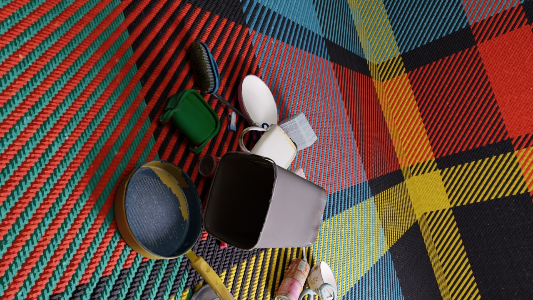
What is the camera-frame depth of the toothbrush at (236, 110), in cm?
106.9
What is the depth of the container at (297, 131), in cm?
131.2
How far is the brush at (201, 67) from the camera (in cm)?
101.5
